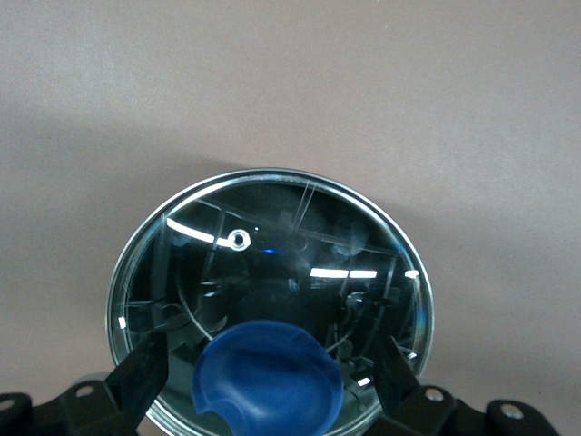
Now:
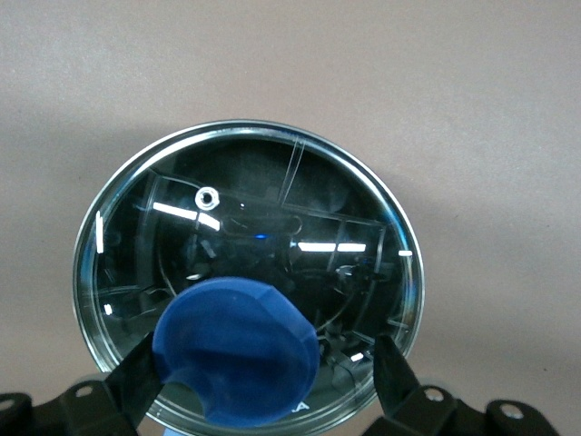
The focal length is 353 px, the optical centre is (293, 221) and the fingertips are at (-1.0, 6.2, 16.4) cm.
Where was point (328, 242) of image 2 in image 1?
[340, 269]
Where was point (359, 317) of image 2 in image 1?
[367, 342]
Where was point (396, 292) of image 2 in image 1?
[404, 317]
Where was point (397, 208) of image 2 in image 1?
[405, 241]
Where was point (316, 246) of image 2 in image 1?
[329, 272]
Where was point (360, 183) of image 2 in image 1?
[370, 218]
